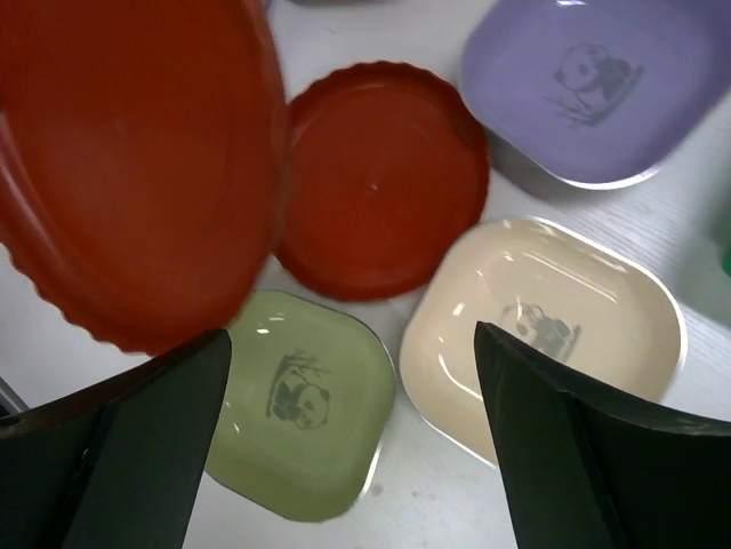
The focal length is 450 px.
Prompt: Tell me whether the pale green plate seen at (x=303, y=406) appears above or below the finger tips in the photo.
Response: Below

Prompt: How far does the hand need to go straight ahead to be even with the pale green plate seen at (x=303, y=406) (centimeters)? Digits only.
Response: 6.1

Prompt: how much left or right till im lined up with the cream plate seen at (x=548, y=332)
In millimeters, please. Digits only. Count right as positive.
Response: +123

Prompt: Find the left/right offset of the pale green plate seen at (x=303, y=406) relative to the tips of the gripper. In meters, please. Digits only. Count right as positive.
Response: -0.042

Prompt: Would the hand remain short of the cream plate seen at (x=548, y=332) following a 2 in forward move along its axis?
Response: Yes

